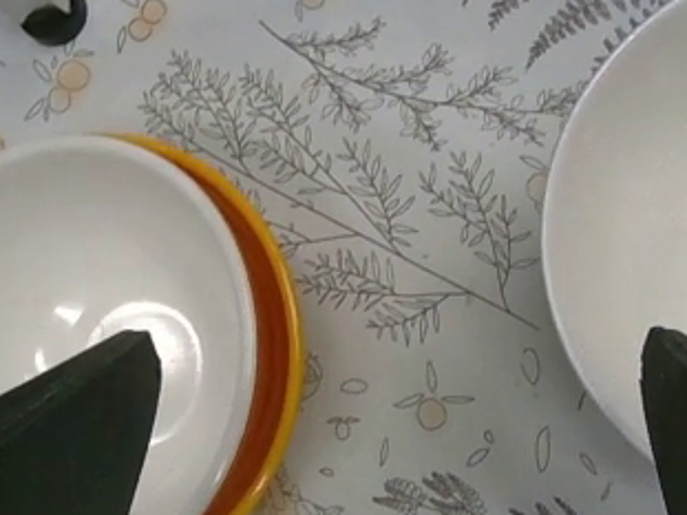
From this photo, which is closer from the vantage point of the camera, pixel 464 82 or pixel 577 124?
pixel 577 124

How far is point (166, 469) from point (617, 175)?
15.0cm

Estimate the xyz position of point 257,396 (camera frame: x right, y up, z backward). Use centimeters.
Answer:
(-2.0, -3.3, -20.8)

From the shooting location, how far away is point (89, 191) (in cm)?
24.5

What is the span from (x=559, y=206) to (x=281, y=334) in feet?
0.264

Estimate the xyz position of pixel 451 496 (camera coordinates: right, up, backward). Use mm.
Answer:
(33, -71, -259)

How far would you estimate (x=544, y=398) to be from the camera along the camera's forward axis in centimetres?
25.6

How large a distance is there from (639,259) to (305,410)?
0.396 ft

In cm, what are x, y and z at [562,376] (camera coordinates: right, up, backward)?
(6.5, -3.5, -25.6)

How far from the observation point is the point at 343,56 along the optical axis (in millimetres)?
288

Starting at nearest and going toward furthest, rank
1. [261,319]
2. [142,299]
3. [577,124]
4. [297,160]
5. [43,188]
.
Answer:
[577,124]
[261,319]
[43,188]
[142,299]
[297,160]

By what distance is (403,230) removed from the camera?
27.4 cm

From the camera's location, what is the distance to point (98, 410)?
0.124 metres

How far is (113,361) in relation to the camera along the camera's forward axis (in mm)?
130

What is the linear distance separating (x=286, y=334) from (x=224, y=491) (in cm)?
4.2

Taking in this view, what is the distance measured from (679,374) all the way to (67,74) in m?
0.252

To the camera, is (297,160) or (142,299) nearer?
(142,299)

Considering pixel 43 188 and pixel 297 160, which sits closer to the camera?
pixel 43 188

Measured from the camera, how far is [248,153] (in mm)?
291

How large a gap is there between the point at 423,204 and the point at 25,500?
18.8cm

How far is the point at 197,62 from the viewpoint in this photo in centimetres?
30.1

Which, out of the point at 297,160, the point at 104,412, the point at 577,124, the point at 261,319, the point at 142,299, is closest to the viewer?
the point at 104,412

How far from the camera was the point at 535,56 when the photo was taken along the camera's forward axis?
27.1 centimetres
